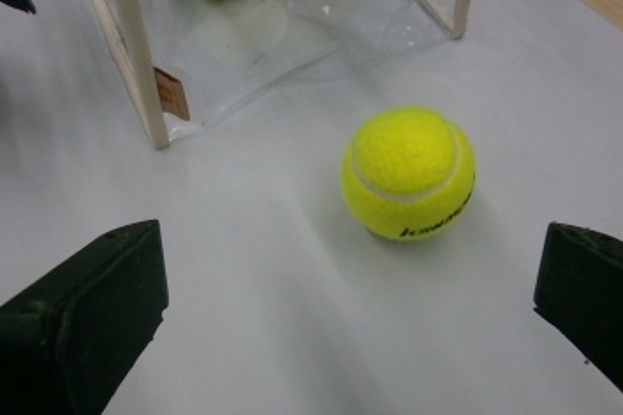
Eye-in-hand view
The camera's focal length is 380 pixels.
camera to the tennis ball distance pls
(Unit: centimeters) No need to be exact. 16 cm
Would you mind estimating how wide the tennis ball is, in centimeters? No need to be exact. 6 cm
